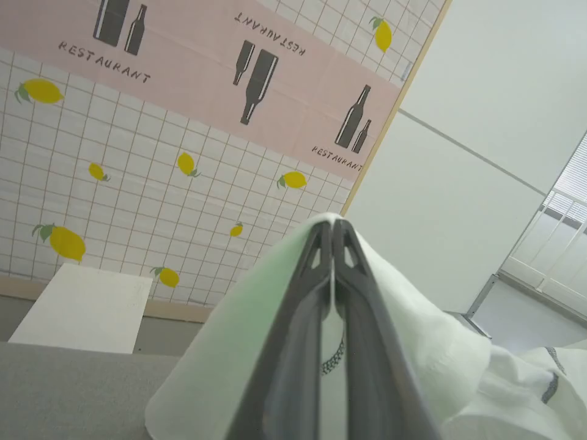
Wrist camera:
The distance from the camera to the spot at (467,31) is 98 centimetres.
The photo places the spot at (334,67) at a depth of 76 centimetres.
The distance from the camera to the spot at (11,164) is 69 centimetres.
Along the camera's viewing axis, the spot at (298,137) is 82 centimetres out.
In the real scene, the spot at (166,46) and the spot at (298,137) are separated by 37 centimetres, point to point.
